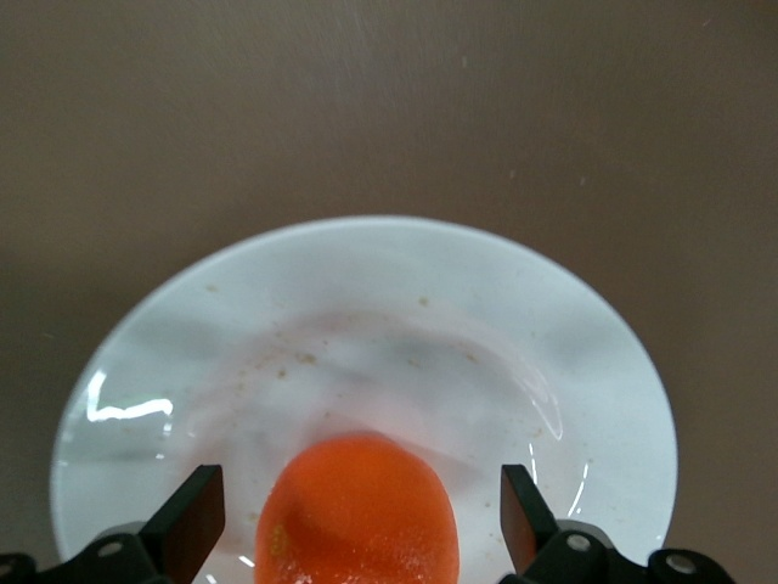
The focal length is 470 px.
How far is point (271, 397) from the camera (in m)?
0.176
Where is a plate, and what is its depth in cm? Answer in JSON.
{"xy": [435, 335], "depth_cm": 17.3}
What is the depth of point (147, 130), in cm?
15.7
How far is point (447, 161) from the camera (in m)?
0.166
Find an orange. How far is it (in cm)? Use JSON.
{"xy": [358, 511], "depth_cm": 14.5}
